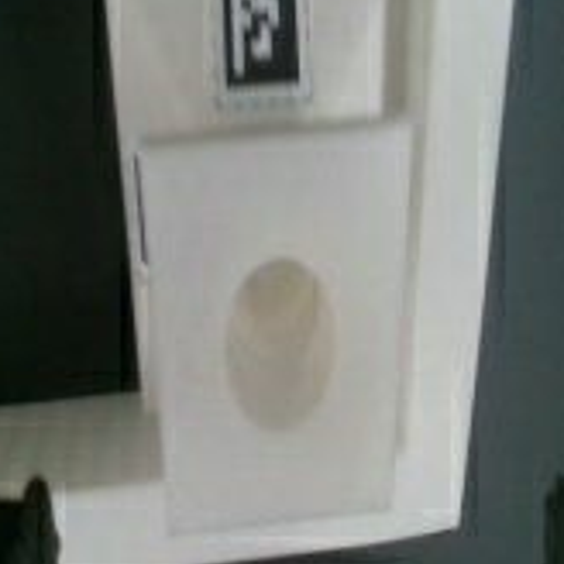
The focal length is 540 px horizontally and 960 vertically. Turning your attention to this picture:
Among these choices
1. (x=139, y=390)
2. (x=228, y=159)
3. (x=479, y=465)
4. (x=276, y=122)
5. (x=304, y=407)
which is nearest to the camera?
(x=228, y=159)

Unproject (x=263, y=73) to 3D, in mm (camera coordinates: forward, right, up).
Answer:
(147, -5, 32)

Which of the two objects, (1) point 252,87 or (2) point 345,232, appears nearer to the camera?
(2) point 345,232

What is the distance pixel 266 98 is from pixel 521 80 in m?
0.088

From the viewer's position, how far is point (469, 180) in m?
0.154

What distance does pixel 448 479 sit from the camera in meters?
0.182

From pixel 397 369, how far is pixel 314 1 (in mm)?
61

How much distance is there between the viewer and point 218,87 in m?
0.147

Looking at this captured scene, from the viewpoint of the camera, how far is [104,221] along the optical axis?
0.577ft

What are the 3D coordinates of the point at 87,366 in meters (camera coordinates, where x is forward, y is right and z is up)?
(0.189, -0.068, -0.017)

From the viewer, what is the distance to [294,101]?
149 millimetres

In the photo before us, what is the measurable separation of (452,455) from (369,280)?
75 mm

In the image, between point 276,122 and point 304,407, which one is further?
point 276,122

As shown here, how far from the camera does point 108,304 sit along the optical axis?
0.184m

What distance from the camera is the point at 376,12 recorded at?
152 mm

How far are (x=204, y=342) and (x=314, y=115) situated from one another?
5.3 cm

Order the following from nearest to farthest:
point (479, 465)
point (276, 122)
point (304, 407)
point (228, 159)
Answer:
point (228, 159) → point (304, 407) → point (276, 122) → point (479, 465)

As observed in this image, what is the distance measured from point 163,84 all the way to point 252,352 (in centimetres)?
4.9

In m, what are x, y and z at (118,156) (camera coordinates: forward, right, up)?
(0.171, -0.052, 0.022)

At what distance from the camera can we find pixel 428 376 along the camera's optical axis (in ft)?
0.556

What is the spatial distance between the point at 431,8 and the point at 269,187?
0.058 metres

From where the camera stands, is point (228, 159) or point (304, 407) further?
point (304, 407)

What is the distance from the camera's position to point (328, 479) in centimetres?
13.5
